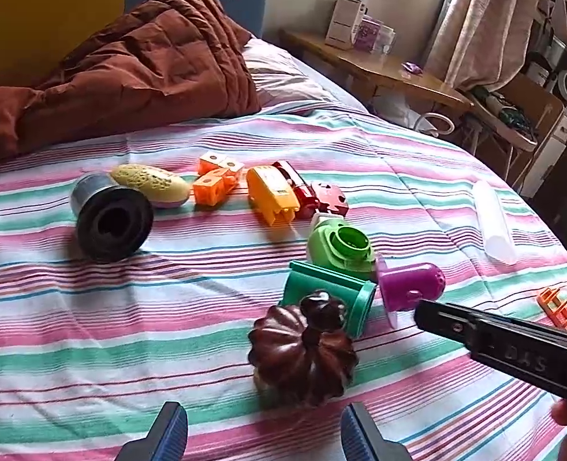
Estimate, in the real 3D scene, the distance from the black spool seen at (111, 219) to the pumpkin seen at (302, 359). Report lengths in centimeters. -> 16.0 centimeters
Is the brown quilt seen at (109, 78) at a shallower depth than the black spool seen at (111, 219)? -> no
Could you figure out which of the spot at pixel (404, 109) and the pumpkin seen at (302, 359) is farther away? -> the spot at pixel (404, 109)
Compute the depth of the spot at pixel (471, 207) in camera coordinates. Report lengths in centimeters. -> 45.2 centimeters
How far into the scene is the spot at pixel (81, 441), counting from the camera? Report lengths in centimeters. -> 13.8 centimeters
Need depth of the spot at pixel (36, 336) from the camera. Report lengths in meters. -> 0.176 meters
